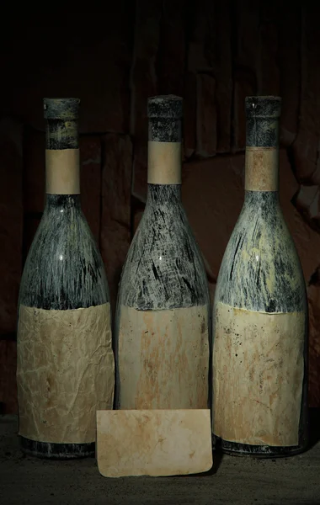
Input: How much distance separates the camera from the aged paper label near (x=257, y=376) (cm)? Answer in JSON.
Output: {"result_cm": 115.9}
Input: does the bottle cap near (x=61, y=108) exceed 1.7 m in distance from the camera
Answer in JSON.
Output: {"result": false}
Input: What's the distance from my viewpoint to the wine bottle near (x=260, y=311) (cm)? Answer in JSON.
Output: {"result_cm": 115.1}
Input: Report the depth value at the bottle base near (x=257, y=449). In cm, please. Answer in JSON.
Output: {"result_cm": 117.3}
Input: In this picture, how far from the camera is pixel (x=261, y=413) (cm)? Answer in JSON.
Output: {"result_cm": 116.5}
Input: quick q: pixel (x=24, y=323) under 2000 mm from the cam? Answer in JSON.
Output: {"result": true}
